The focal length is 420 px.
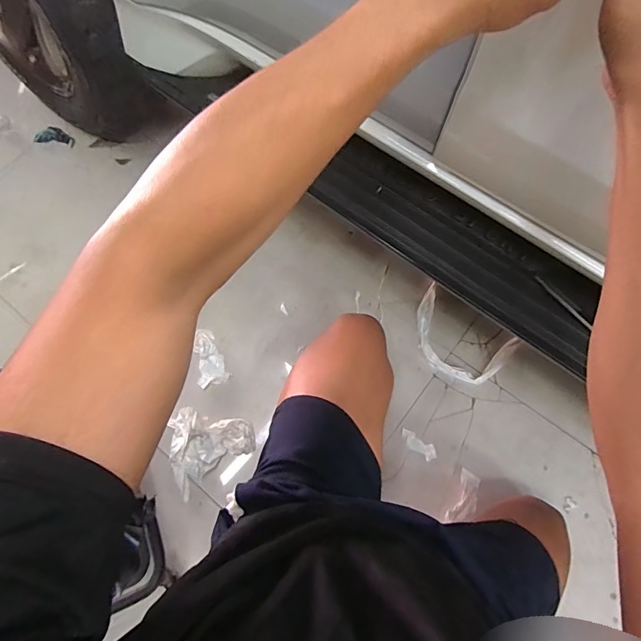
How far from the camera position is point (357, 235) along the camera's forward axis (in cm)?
116.1

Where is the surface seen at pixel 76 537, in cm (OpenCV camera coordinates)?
(-10.0, 8.9, 17.1)

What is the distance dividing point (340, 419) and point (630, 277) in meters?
0.471

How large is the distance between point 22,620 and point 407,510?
512 mm

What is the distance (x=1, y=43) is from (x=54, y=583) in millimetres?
1550

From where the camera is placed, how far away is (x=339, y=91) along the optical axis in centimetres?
24.1

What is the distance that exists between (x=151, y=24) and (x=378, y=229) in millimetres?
584

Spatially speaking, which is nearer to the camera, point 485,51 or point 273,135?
point 273,135

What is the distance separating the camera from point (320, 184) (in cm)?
75.5

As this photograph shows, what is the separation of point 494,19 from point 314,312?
82.9 cm

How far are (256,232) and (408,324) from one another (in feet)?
2.754

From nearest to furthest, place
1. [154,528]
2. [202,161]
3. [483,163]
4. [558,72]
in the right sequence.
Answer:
[202,161] → [558,72] → [483,163] → [154,528]

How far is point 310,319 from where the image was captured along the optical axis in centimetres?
105.7

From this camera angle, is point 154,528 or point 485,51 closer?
point 485,51

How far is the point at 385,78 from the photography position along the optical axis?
0.252 m

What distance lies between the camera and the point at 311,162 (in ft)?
0.824

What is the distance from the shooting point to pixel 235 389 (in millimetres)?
982

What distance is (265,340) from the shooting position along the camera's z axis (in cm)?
103.1

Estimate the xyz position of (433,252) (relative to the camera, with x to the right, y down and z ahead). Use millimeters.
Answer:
(204, -123, 754)

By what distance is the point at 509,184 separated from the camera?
1.867 feet

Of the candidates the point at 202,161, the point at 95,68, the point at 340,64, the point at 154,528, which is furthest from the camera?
the point at 95,68

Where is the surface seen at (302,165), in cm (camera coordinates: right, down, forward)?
(-1.1, -9.2, 24.7)
